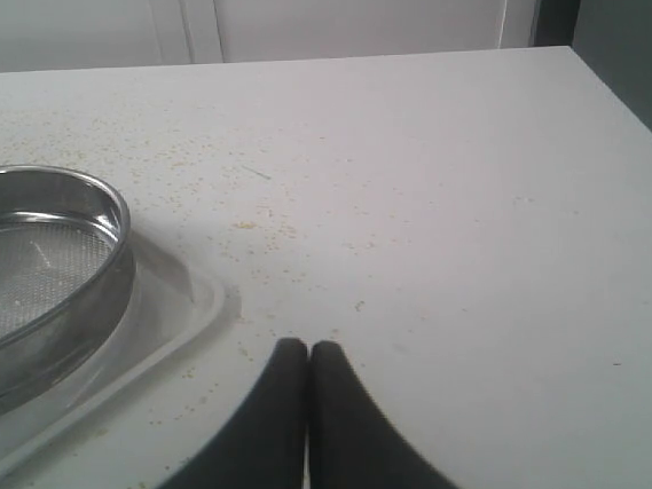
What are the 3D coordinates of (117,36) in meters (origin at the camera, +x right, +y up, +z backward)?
(-0.353, 0.353, -0.945)

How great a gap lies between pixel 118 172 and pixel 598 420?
0.399 m

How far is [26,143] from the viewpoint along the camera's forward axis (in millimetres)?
531

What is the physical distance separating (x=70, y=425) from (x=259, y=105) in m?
0.384

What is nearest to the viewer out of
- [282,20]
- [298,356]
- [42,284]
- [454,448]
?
[298,356]

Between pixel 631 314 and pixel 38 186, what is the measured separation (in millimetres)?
392

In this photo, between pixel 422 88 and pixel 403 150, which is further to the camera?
pixel 422 88

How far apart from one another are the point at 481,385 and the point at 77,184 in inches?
11.47

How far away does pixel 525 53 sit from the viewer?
657mm

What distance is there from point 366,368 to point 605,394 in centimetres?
11.9

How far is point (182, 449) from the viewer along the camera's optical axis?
0.273m

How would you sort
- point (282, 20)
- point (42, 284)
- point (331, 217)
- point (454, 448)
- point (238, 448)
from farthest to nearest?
point (282, 20), point (331, 217), point (42, 284), point (454, 448), point (238, 448)

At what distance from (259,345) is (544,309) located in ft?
0.550

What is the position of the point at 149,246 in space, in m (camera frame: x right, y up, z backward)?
(-0.122, -0.002, -0.389)

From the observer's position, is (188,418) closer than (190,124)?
Yes

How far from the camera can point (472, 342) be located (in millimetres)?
319

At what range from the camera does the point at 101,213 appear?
0.383 metres

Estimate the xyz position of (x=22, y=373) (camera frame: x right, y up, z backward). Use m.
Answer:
(-0.146, -0.062, -0.271)

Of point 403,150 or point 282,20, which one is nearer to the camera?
point 403,150

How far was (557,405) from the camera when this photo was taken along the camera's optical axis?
0.938ft

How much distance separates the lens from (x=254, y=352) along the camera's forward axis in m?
0.319

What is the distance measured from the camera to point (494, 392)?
0.293 meters

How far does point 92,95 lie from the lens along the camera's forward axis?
2.021 feet
